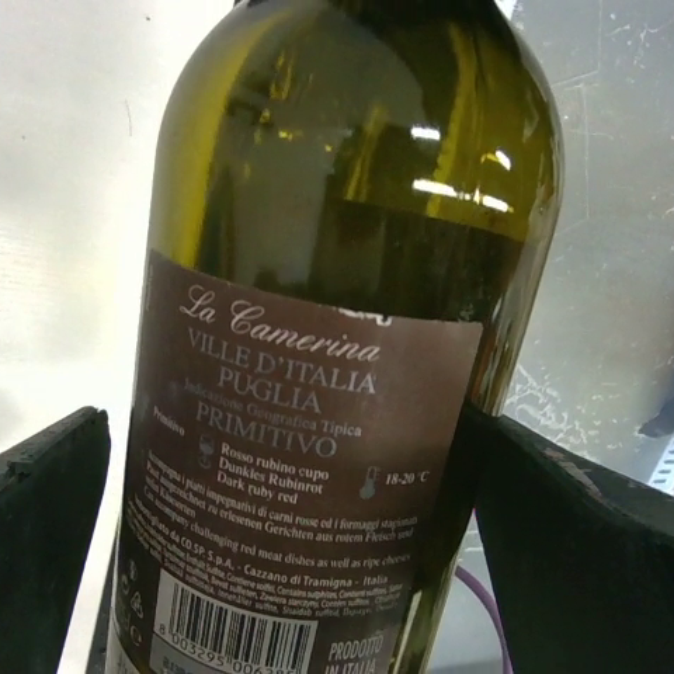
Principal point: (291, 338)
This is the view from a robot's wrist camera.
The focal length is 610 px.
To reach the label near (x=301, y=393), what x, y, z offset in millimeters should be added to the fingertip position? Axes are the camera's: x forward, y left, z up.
(-58, -3, 10)
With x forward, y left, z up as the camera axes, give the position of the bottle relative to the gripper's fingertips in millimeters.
(-64, -11, 37)
